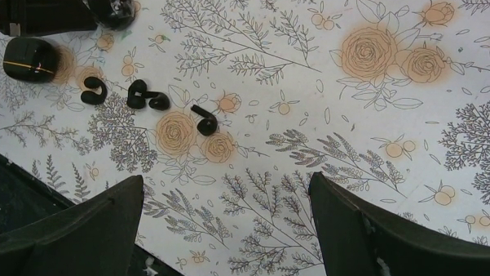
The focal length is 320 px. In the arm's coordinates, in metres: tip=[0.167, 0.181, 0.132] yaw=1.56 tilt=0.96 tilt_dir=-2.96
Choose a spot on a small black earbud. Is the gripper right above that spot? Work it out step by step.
Small black earbud: at (206, 126)
Where the gripper would land: (267, 173)
Gap right in the picture ≈ -0.049 m
Gap up in the picture ≈ 0.039 m
Picture right, in the arm's axes = (cos(yaw), sin(yaw)) = (cos(1.56), sin(1.56)) = (0.011, 1.000)
Picture up, in the arm's axes = (-sin(yaw), cos(yaw)) = (-1.000, 0.011)
Move = gap right * picture right + gap up * picture up = -0.049 * (0.011, 1.000) + 0.039 * (-1.000, 0.011) = (-0.040, -0.049) m
New position = tip + move = (0.167, 0.181) + (-0.040, -0.049) = (0.127, 0.132) m
Distance to move = sqrt((-0.040)^2 + (-0.049)^2) = 0.063 m
Lined up (within 0.02 m)? 0.063 >= 0.02, so no
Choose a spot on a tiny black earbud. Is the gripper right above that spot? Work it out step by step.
Tiny black earbud: at (137, 89)
Where the gripper would land: (267, 173)
Gap right in the picture ≈ -0.115 m
Gap up in the picture ≈ 0.074 m
Picture right, in the arm's axes = (cos(yaw), sin(yaw)) = (cos(1.56), sin(1.56)) = (0.011, 1.000)
Picture up, in the arm's axes = (-sin(yaw), cos(yaw)) = (-1.000, 0.011)
Move = gap right * picture right + gap up * picture up = -0.115 * (0.011, 1.000) + 0.074 * (-1.000, 0.011) = (-0.075, -0.114) m
New position = tip + move = (0.167, 0.181) + (-0.075, -0.114) = (0.092, 0.067) m
Distance to move = sqrt((-0.075)^2 + (-0.114)^2) = 0.136 m
Lined up (within 0.02 m)? 0.136 >= 0.02, so no
